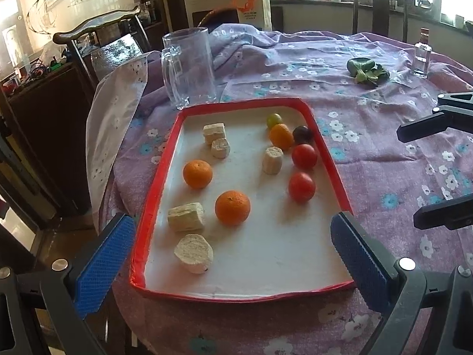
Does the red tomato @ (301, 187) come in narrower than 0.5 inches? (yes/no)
No

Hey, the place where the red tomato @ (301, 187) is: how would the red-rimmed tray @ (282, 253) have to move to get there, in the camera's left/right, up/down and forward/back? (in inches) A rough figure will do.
right 1, up 2 and forward 1

